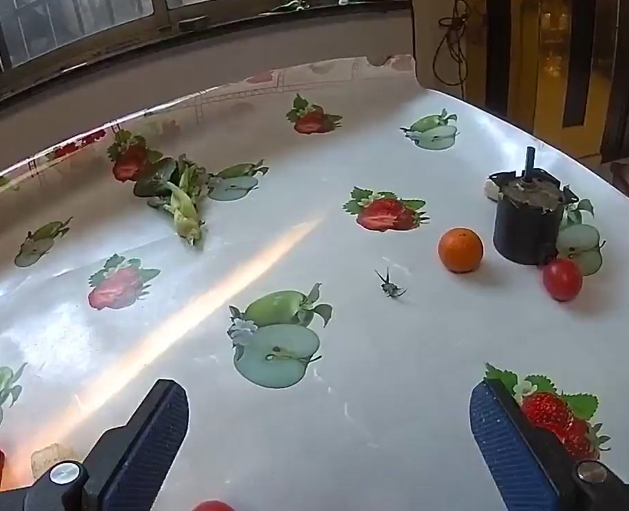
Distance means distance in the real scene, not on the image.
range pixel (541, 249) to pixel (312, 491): 0.25 metres
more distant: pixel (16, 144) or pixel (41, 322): pixel (16, 144)
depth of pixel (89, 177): 0.54 metres
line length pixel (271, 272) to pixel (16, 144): 1.23 metres
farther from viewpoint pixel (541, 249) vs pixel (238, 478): pixel (541, 249)
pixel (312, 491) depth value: 0.21 metres
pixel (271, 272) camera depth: 0.36 metres
